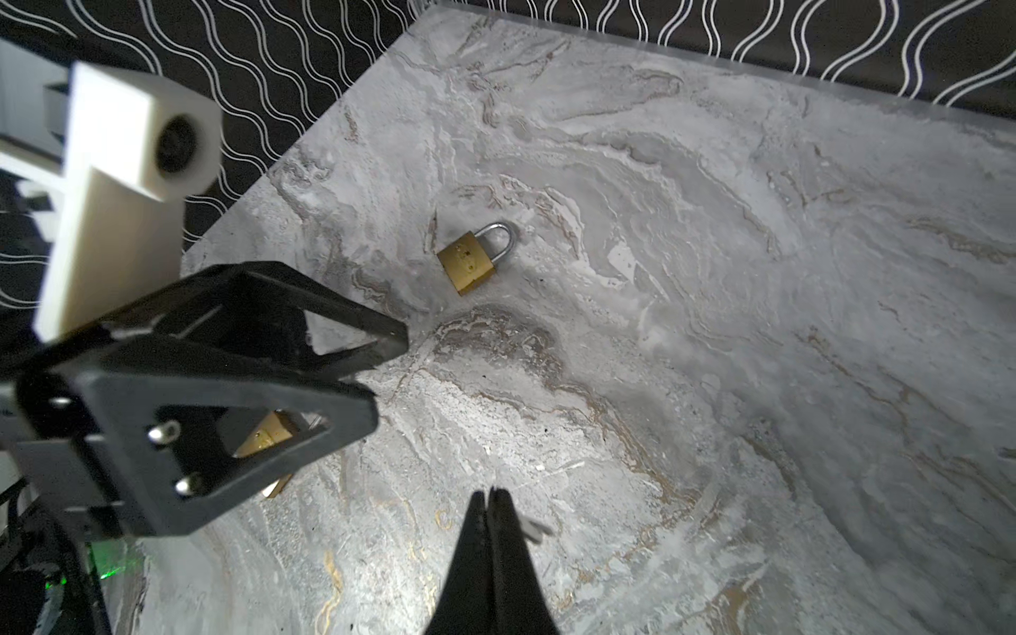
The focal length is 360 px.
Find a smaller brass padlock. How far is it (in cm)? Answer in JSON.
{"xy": [467, 263], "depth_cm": 31.7}
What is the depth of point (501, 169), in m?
0.38
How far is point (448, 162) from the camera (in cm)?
39.9
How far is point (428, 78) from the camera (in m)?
0.47
